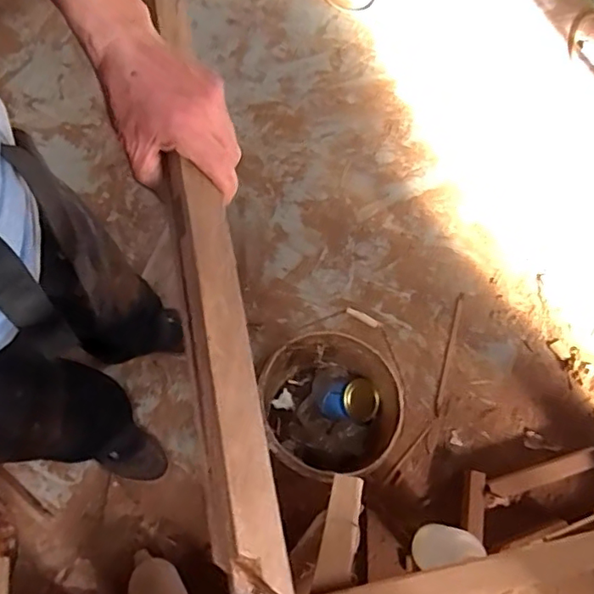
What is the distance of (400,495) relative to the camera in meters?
1.201

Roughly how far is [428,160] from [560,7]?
70.4 centimetres

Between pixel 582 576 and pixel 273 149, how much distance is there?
1.184m

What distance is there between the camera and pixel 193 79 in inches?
16.03

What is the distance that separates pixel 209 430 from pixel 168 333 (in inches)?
36.23

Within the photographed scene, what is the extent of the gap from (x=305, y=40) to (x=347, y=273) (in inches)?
27.27

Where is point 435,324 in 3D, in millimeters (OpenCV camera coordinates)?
(326, 64, 1331)

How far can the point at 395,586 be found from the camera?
0.480 meters

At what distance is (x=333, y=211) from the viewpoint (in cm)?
141.2

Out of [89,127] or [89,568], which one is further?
[89,127]

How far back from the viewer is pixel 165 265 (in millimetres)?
1350

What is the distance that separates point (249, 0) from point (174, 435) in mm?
1217

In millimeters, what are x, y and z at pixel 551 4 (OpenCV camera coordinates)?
(770, -886, 1678)

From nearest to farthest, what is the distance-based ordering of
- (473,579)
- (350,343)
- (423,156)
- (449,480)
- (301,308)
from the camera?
1. (473,579)
2. (350,343)
3. (449,480)
4. (301,308)
5. (423,156)

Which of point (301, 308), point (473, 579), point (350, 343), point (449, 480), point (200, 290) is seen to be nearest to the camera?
point (200, 290)

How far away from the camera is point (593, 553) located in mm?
508

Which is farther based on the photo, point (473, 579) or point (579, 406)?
point (579, 406)

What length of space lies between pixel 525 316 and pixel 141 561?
0.988m

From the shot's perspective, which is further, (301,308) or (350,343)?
(301,308)

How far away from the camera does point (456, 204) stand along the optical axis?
56.40 inches

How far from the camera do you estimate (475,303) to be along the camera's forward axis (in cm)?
135.3

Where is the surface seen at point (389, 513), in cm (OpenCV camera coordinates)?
(19.0, 44.7, 118.7)

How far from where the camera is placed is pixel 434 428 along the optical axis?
1256 millimetres
